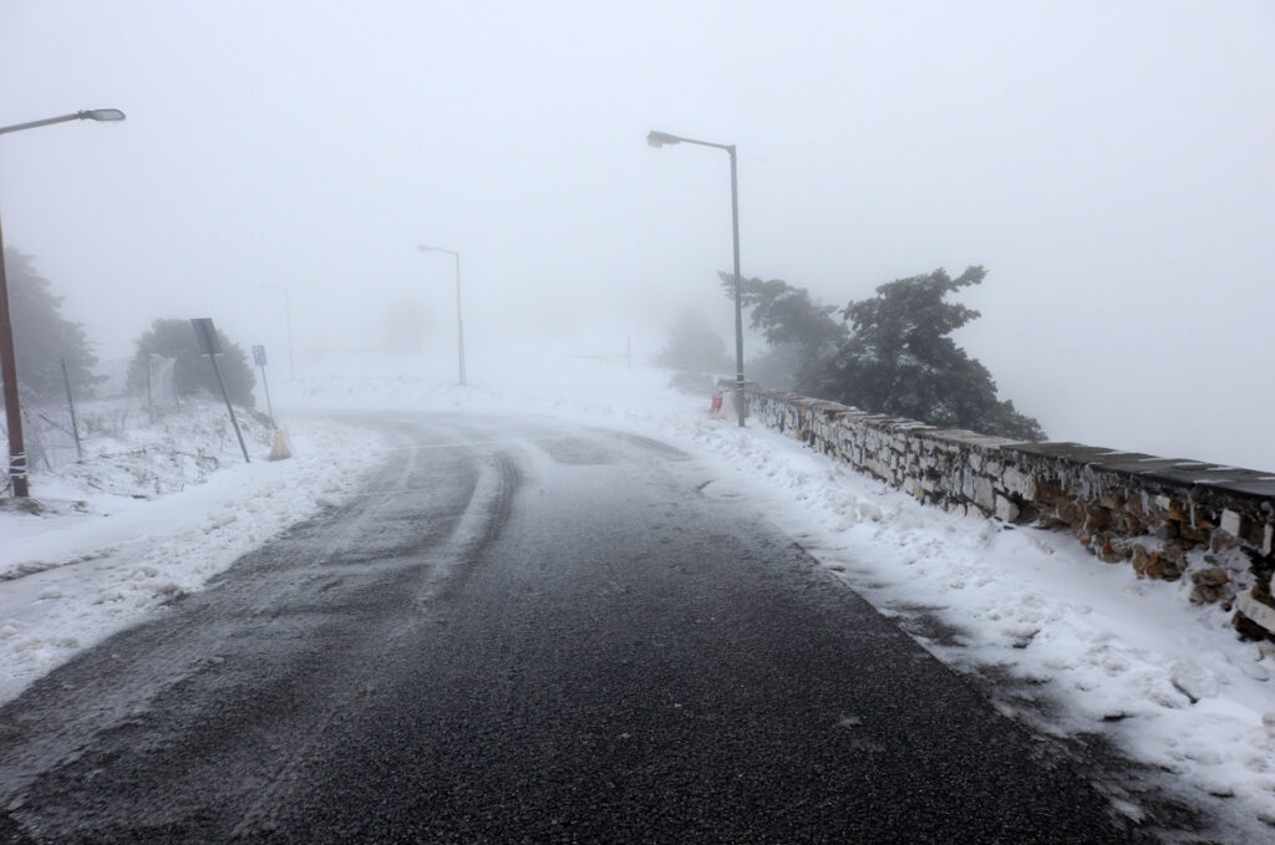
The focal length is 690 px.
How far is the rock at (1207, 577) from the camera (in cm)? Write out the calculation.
Endpoints: (1191, 581), (1227, 573)
Physical size ≈ 20.4 cm
Size in the image = √((1227 − 1191)² + (581 − 573)²) = 37 px
Depth = focal length × physical size ÷ size in the image = 690 × 20.4 ÷ 37 = 380.4 cm
